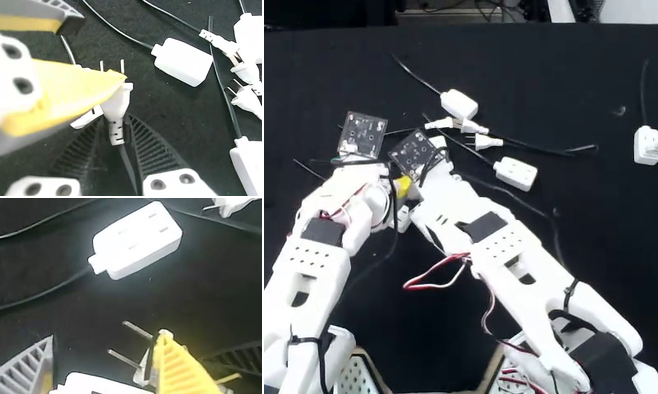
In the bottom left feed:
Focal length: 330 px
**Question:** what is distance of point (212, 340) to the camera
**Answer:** 206 mm

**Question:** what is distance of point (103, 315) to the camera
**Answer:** 204 mm

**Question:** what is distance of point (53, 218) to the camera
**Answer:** 222 mm

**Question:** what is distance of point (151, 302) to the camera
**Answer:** 210 mm

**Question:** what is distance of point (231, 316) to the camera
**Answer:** 213 mm

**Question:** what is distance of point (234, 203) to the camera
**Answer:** 231 mm

